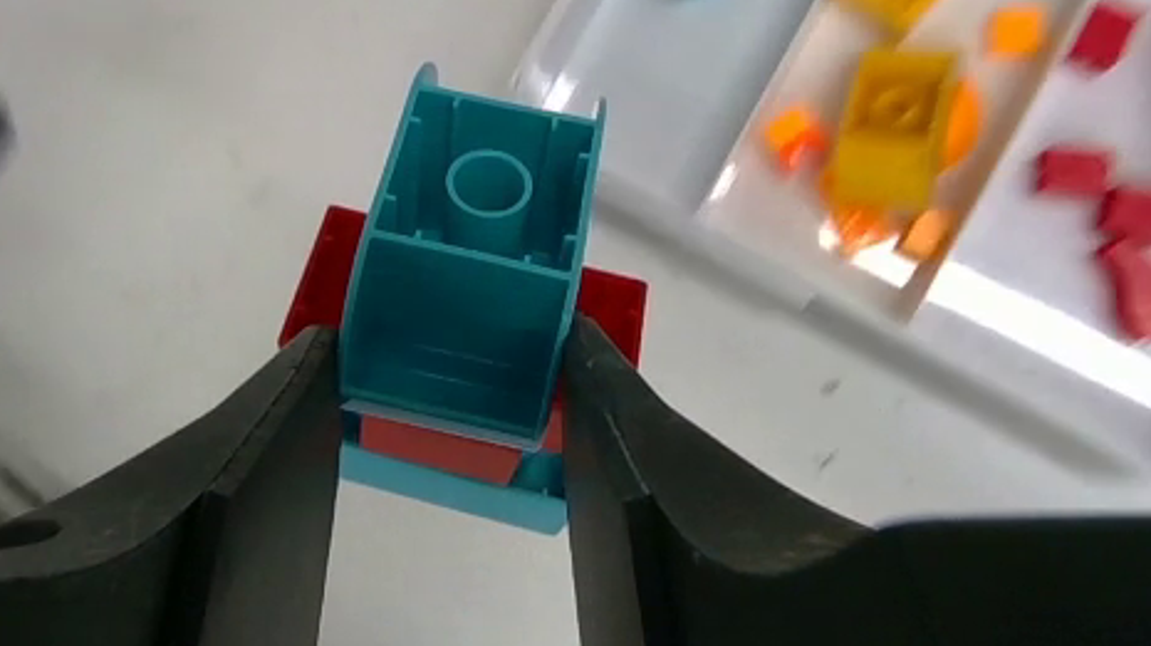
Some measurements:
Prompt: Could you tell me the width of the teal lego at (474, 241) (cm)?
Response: About 3.2 cm.

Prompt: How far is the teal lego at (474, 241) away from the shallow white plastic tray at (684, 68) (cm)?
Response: About 25.4 cm.

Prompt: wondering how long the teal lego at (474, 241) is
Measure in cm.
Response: About 5.2 cm.

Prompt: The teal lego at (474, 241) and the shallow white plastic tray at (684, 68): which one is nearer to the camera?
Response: The teal lego.

